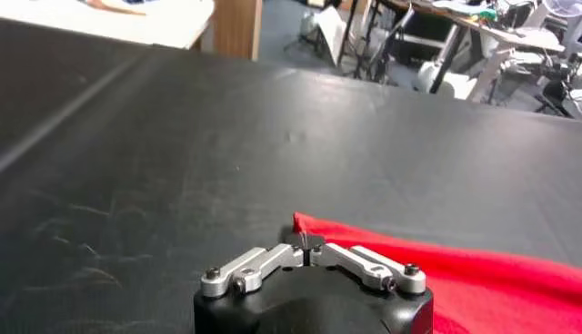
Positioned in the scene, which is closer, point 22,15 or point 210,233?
point 210,233

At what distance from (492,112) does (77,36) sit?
70.9 centimetres

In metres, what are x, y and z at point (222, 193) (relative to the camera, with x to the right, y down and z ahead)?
(-0.060, 0.022, 0.259)

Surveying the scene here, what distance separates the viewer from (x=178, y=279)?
192 millimetres

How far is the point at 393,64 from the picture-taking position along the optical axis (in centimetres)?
347.2

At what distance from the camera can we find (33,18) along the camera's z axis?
19.65 inches

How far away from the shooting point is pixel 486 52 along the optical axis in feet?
8.288

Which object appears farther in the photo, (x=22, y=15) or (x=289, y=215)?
(x=22, y=15)

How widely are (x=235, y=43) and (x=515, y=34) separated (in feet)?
4.410

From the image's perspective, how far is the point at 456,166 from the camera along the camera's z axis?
37.3cm

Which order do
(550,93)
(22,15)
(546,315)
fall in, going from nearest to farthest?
(546,315)
(22,15)
(550,93)

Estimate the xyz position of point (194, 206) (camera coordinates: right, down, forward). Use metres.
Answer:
(-0.079, 0.031, 0.242)

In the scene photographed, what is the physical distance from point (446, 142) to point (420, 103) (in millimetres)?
125

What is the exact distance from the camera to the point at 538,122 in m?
0.549

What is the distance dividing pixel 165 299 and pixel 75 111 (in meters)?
0.242

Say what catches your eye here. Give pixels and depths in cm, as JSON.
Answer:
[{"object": "red cloth", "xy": [455, 272], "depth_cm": 24.5}]

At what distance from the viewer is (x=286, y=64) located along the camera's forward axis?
9.418 ft

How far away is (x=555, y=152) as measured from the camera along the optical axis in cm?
45.8
